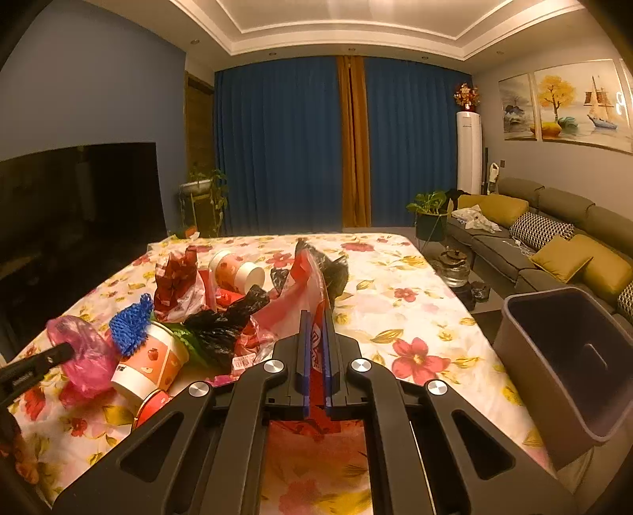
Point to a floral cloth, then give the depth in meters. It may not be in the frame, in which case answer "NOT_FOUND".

(416, 318), 0.30 m

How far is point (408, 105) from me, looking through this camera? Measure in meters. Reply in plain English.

Seen from the camera, point (408, 105) lies at a depth of 2.52 m.

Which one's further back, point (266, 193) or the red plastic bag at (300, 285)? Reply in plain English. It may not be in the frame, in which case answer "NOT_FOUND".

Of point (266, 193) and the red plastic bag at (300, 285), the more distant from the viewpoint is point (266, 193).

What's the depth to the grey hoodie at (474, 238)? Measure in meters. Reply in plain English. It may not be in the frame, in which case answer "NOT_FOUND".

NOT_FOUND

